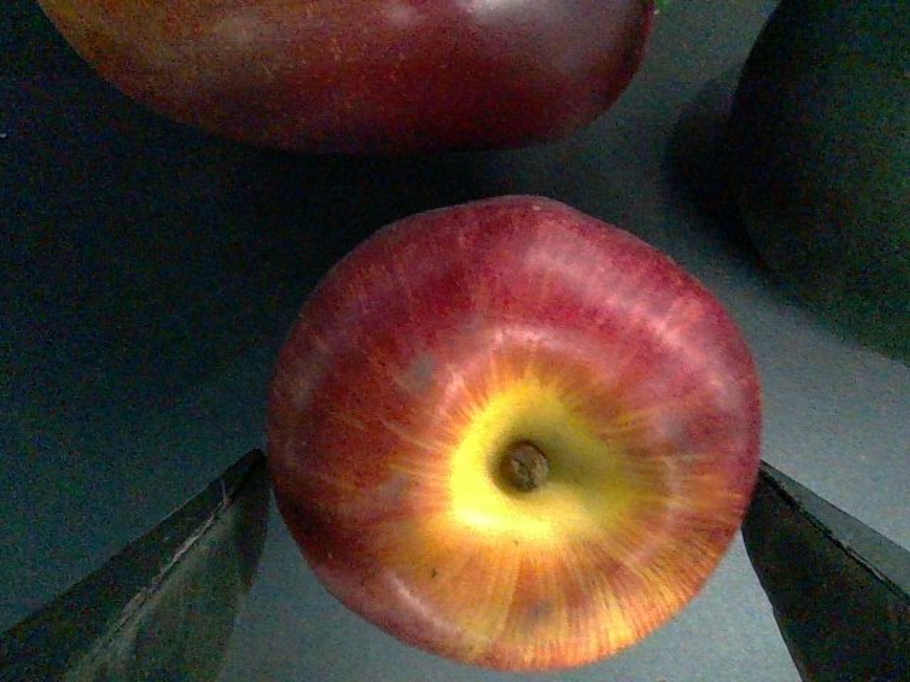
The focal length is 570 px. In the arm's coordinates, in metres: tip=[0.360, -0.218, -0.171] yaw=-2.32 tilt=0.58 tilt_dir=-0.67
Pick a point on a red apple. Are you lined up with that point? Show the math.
Red apple: at (512, 428)
Spot straight below the gripper: (499, 474)
Gap right in the image ~ 0.001 m
Gap up in the image ~ 0.011 m
Image right, in the arm's axes = (cos(yaw), sin(yaw)) = (cos(-2.32), sin(-2.32)) = (-0.681, -0.732)
Image up, in the arm's axes = (-sin(yaw), cos(yaw)) = (0.732, -0.681)
Move = gap right * image right + gap up * image up = 0.001 * (-0.681, -0.732) + 0.011 * (0.732, -0.681) = (0.007, -0.008) m
Target = tip + move = (0.360, -0.218) + (0.007, -0.008) = (0.367, -0.226) m
Distance to move = sqrt(0.007**2 + (-0.008)**2) = 0.011 m
Lined up (within 0.02 m)? 0.011 < 0.02, so yes
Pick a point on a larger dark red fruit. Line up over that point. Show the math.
Larger dark red fruit: at (357, 73)
Spot straight below the gripper: (499, 474)
Gap right in the image ~ -0.023 m
Gap up in the image ~ 0.062 m
Image right, in the arm's axes = (cos(yaw), sin(yaw)) = (cos(-2.32), sin(-2.32)) = (-0.681, -0.732)
Image up, in the arm's axes = (-sin(yaw), cos(yaw)) = (0.732, -0.681)
Move = gap right * image right + gap up * image up = -0.023 * (-0.681, -0.732) + 0.062 * (0.732, -0.681) = (0.061, -0.025) m
Target = tip + move = (0.360, -0.218) + (0.061, -0.025) = (0.421, -0.243) m
Distance to move = sqrt(0.061**2 + (-0.025)**2) = 0.066 m
Lined up to begin with (within 0.02 m)? 0.066 >= 0.02, so no
